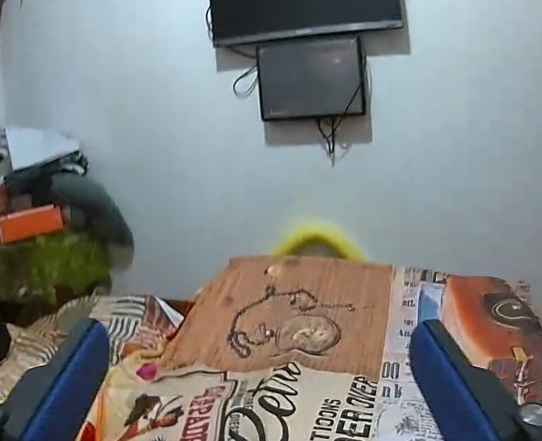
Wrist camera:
How far does the camera sit from point (x=293, y=268)? A rough figure will do.
around 103 cm
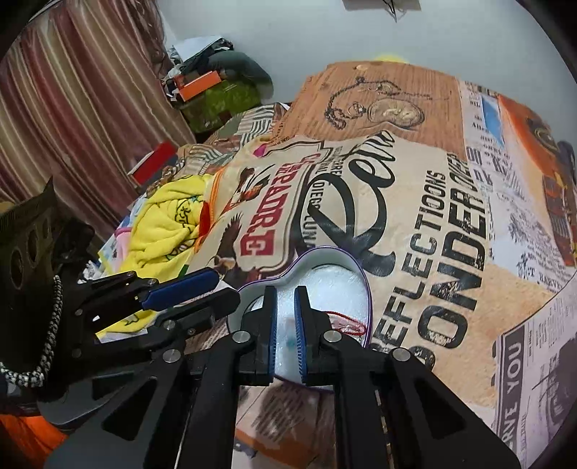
How far does the camera sit from point (x=267, y=69)? A rough figure will do.
around 127 cm
